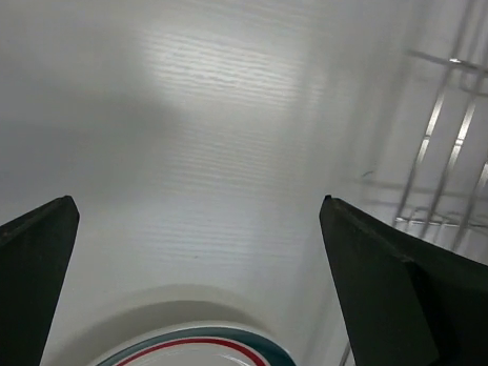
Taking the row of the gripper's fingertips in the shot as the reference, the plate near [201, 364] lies below it.
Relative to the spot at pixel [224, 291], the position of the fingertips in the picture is higher.
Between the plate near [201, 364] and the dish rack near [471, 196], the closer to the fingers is the plate.
